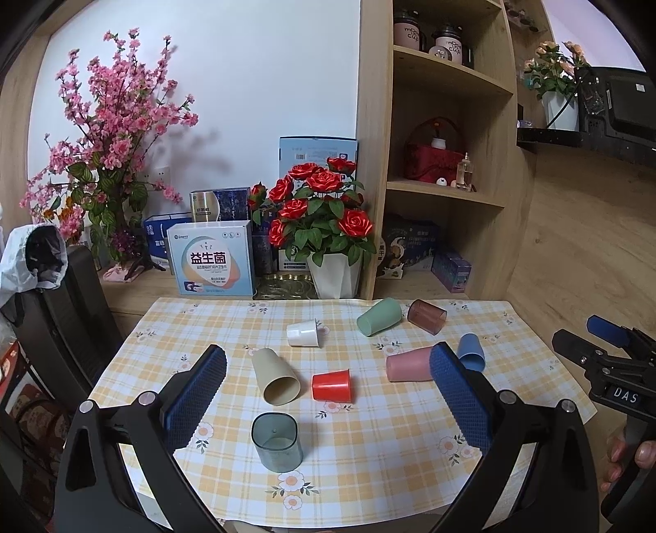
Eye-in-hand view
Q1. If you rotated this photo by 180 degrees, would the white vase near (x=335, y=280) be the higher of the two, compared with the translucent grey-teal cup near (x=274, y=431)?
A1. No

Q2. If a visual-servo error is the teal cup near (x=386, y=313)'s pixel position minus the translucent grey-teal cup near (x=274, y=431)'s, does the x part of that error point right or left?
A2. Right

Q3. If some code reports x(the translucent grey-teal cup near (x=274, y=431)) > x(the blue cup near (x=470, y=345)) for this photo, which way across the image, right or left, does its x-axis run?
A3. Left

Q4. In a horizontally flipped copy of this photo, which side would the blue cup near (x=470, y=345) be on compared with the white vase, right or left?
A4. Left

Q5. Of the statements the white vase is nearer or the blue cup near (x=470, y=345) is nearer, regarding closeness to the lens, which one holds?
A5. The blue cup is nearer

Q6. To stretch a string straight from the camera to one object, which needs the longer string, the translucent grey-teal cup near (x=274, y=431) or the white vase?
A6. The white vase

